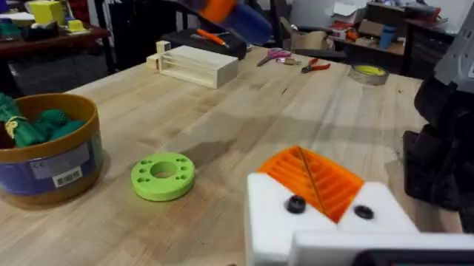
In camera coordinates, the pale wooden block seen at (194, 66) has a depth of 27 in.
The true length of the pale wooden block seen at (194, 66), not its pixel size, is 8 in.
